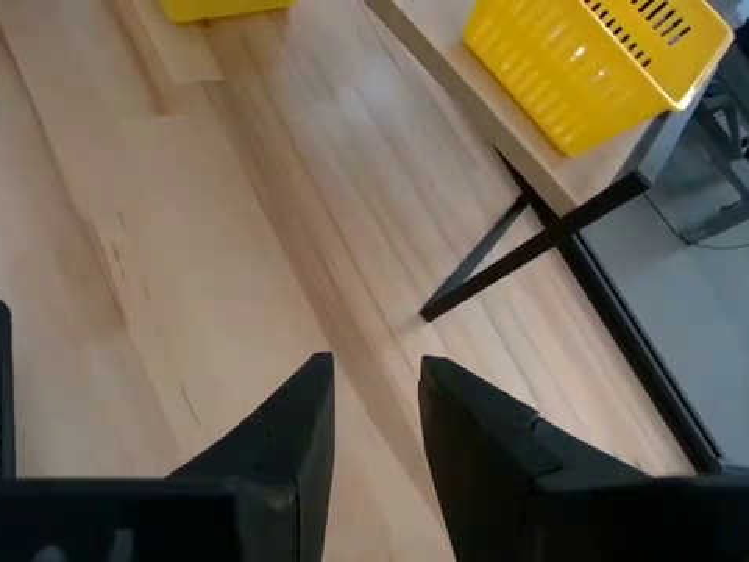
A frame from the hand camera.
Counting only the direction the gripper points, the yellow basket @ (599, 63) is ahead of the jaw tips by 154 millimetres.
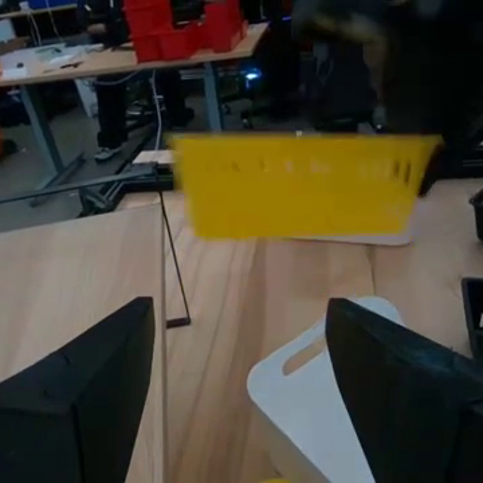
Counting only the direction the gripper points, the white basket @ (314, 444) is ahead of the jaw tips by 103 millimetres.
